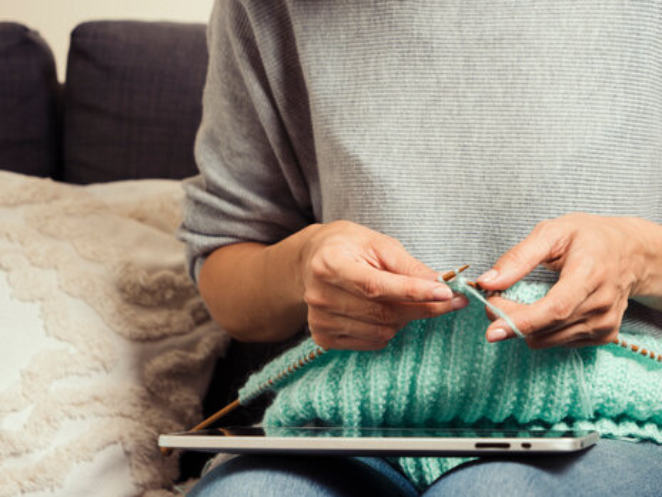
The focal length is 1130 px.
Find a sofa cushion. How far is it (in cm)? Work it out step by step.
Location: (133, 100)
Endpoints: (106, 180), (159, 23)
Size in pixels = √((159 - 106)² + (180 - 23)²) = 166 px
Real size ≈ 17.9 cm
Depth = focal length · real size / size in pixels = 1130 · 17.9 / 166 = 121.8 cm
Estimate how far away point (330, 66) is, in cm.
80.3
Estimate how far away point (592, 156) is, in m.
0.742
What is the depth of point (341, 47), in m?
0.801
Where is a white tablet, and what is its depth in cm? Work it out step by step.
Location: (377, 440)
Endpoints: (159, 440), (595, 440)
Size in pixels = 595 - 159 = 436 px
Real size ≈ 23.7 cm
Depth = focal length · real size / size in pixels = 1130 · 23.7 / 436 = 61.4 cm
